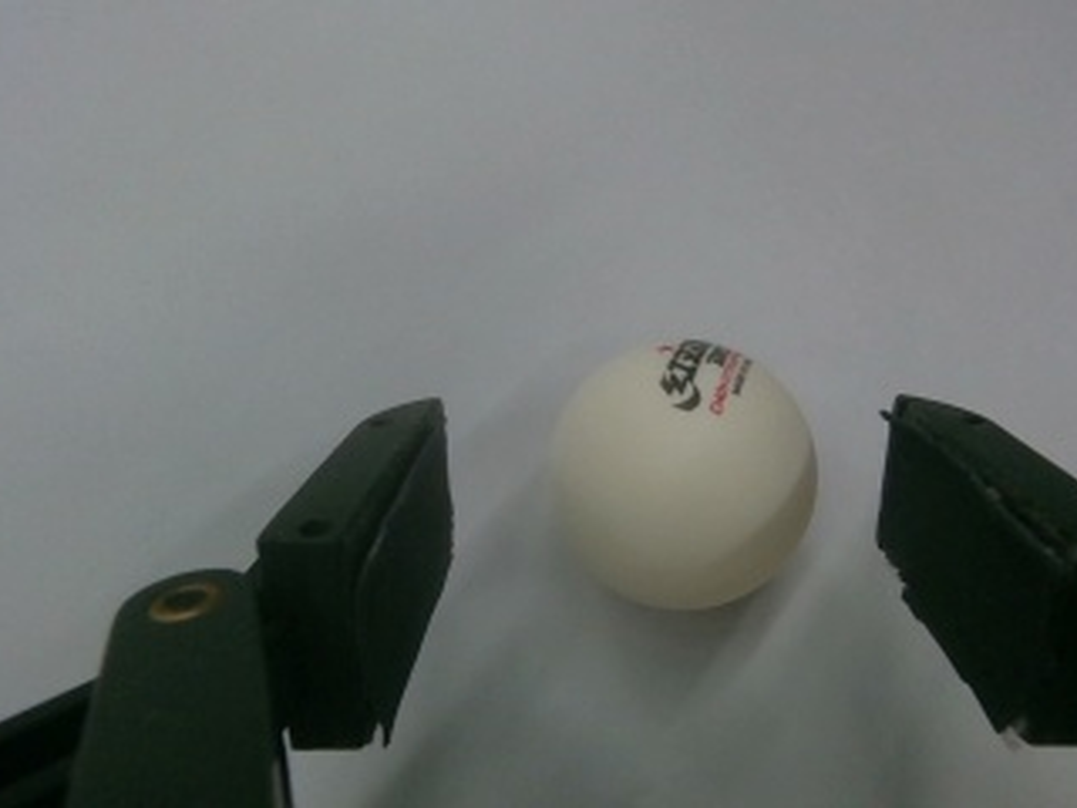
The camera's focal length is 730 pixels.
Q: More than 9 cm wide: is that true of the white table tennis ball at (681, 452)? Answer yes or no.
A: No
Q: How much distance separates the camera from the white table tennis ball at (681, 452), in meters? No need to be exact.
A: 0.09
